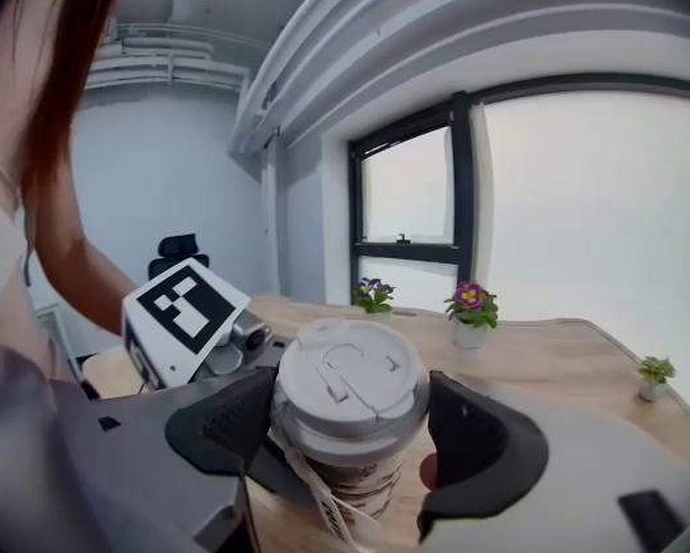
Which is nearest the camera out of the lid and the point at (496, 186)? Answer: The lid
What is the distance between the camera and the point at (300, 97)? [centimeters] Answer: 106.8 centimetres
